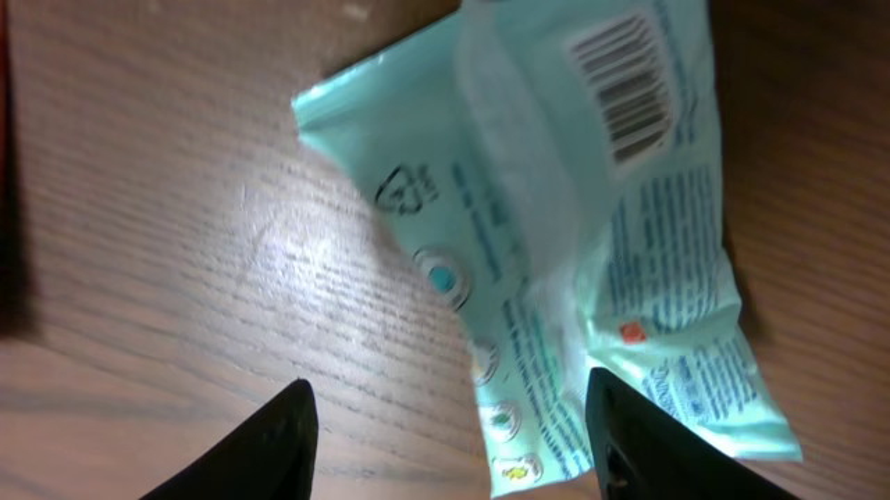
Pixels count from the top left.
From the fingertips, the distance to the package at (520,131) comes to 62mm.
